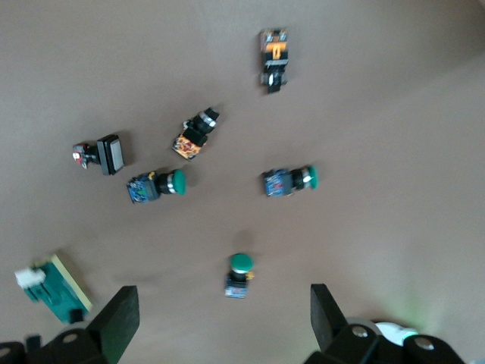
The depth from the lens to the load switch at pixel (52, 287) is 0.460 meters.
